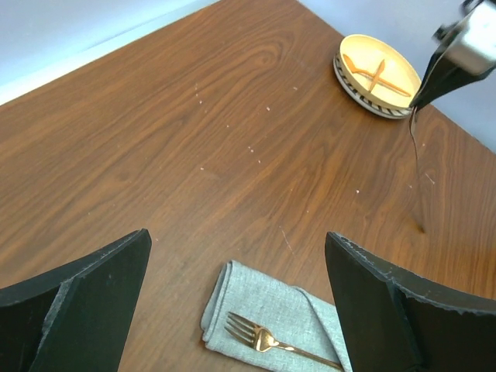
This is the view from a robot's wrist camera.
gripper has to go left to reach the napkin at (300, 321)? Yes or no?
No.
Are my finger tips less than 32 centimetres off from the fork at (250, 333)? Yes or no?
Yes.
How far in the gripper's pointing direction does the napkin at (300, 321) lie beyond the fingertips?
3.0 centimetres.
